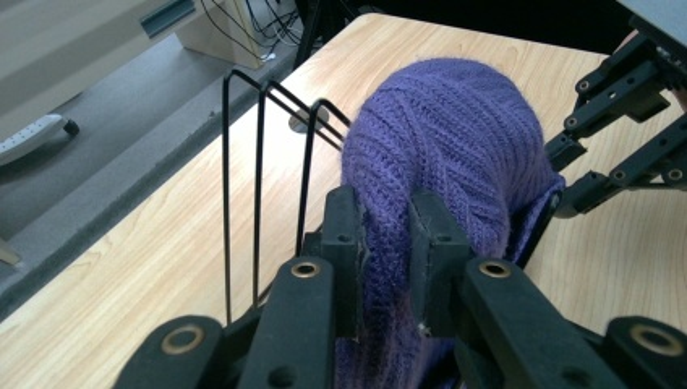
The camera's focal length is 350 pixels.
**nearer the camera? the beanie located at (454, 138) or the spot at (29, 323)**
beanie located at (454, 138)

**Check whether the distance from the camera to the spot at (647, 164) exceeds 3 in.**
Yes

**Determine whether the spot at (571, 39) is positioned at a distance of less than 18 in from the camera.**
No

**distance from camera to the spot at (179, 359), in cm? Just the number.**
5.2

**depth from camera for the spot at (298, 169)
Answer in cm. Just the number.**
37.1

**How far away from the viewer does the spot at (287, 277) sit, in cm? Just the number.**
6.9

